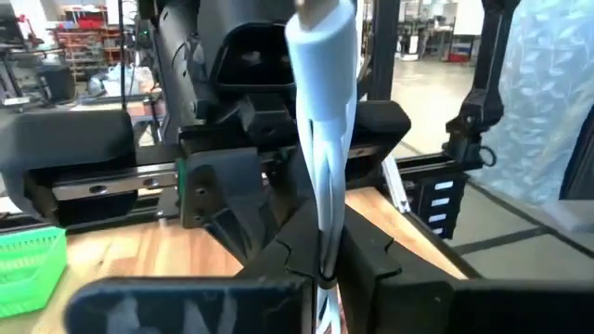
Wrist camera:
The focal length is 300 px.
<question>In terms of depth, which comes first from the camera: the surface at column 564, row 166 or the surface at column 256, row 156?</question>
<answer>surface at column 256, row 156</answer>
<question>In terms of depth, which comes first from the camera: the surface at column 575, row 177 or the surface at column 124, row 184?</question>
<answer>surface at column 124, row 184</answer>
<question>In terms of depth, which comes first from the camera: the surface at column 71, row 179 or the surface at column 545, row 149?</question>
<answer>surface at column 71, row 179</answer>
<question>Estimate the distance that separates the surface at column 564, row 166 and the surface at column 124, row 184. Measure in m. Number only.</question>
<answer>2.68</answer>
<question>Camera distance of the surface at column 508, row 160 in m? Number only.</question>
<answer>2.38</answer>
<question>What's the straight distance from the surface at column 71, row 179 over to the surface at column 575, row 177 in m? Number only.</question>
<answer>2.58</answer>
